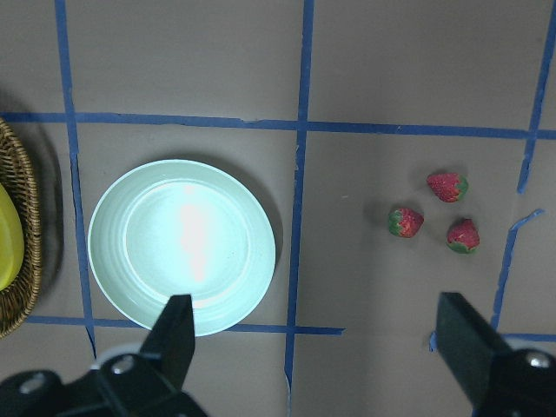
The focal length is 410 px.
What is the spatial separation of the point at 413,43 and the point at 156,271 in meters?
0.358

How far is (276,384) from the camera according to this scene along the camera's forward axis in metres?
0.502

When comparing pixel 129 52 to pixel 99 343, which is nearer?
pixel 129 52

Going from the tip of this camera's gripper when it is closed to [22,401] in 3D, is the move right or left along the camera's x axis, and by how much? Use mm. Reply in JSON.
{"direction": "left", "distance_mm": 68}

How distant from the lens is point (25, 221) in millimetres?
426

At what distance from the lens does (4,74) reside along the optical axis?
40.5 cm

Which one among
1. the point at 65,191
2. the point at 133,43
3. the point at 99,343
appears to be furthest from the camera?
the point at 99,343

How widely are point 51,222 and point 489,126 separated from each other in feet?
1.567

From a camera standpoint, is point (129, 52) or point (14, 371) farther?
point (14, 371)

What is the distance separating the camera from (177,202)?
43.2 centimetres

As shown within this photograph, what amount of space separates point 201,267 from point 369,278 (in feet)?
0.625

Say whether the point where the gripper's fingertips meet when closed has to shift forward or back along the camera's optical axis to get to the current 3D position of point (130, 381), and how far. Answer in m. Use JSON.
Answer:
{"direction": "back", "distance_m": 0.066}

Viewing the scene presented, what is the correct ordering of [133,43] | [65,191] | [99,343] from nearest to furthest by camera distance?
[133,43] < [65,191] < [99,343]

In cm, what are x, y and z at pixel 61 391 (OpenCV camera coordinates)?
(-5.3, 4.4, 9.6)

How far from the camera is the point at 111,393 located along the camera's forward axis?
0.292ft

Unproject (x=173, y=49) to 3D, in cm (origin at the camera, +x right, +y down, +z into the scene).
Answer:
(-10.9, -15.4, 39.8)

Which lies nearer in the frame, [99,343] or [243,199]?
[243,199]

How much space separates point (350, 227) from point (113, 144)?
0.266m

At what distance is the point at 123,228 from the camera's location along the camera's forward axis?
1.432ft

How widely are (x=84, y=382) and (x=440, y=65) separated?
0.406 m

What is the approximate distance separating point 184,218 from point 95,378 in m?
0.349

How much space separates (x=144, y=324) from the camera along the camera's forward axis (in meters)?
0.454

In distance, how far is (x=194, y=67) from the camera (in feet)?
1.321

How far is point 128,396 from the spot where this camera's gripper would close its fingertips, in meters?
0.085

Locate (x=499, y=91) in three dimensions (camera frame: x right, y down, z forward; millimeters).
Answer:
(215, -116, 408)

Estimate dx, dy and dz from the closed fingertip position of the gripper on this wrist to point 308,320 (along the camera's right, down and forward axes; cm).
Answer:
(1.7, 9.5, 31.8)

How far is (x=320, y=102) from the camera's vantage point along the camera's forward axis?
1.349ft
